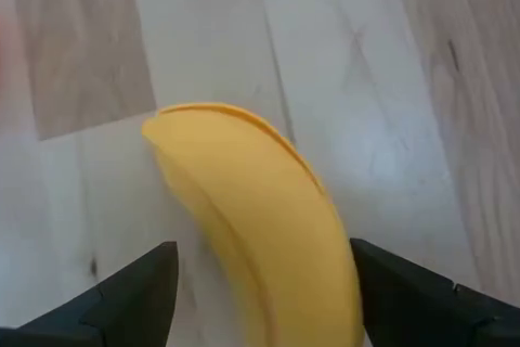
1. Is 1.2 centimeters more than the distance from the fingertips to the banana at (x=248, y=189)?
No
